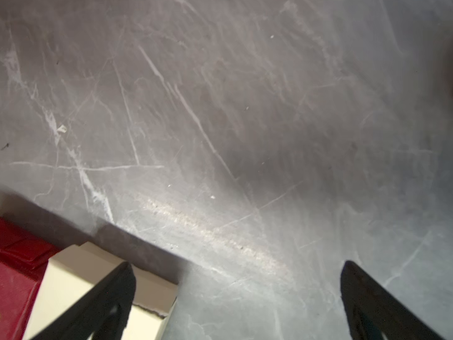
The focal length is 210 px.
**Tell me whether the box at pixel [80, 266] sits left of the fingers. (yes/no)**
yes

**please estimate depth for the box at pixel [80, 266]**
Somewhere near 0.147 m.

